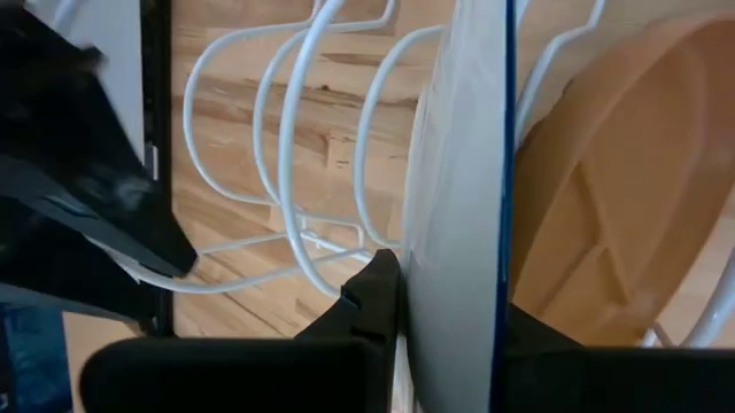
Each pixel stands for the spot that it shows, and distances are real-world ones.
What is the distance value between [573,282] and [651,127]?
0.334 feet

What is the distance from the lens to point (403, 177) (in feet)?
1.034

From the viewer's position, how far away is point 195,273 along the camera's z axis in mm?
518

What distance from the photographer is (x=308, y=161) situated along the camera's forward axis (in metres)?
0.371

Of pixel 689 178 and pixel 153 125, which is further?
pixel 153 125

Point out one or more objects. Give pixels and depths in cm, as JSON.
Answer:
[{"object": "tan-brown divided plate", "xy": [620, 182], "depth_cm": 22.1}]

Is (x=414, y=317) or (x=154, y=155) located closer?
(x=414, y=317)

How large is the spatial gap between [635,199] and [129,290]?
0.906ft

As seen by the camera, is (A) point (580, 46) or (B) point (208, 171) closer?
(A) point (580, 46)

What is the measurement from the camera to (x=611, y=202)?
22.5 cm

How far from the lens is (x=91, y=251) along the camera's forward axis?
15.7 cm

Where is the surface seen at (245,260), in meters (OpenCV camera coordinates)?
(-0.152, 0.061, 0.451)

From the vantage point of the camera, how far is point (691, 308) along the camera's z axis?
0.722 ft

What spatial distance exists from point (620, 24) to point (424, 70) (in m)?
0.129

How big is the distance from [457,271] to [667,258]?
8.91 inches

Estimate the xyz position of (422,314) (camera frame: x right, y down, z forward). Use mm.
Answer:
(11, 22, 77)

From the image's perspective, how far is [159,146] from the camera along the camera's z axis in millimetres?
494

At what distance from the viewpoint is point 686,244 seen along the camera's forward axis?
0.713 feet
